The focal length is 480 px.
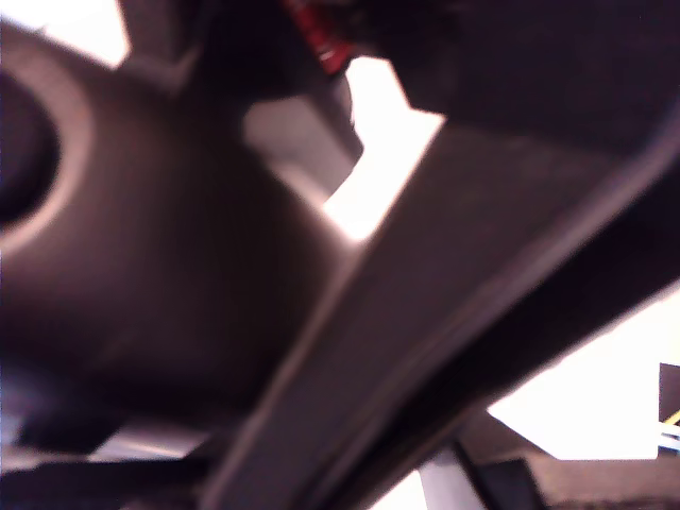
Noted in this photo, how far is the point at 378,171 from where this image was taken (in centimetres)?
29.1

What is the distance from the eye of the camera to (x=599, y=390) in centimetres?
22.8

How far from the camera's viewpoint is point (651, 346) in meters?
0.233

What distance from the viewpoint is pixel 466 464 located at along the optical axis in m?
0.078

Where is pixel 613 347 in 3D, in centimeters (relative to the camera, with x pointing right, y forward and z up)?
(12.7, 23.5, -4.0)

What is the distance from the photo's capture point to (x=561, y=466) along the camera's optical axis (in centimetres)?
5.6

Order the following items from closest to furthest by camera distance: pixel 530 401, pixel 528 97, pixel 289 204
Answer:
1. pixel 528 97
2. pixel 289 204
3. pixel 530 401

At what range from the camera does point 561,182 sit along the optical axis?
51 millimetres

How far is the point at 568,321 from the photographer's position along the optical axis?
0.217 feet

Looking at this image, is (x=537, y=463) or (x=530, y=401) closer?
(x=537, y=463)

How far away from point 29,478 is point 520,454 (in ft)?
0.221

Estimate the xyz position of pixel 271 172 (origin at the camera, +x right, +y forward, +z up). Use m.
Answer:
(-0.013, 0.079, 0.015)

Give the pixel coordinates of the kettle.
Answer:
[160, 233]

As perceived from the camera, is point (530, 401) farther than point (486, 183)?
Yes

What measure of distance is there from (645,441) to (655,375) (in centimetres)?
3.1

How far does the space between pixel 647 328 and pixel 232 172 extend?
234mm

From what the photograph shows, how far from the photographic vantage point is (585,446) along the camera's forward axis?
0.220 meters
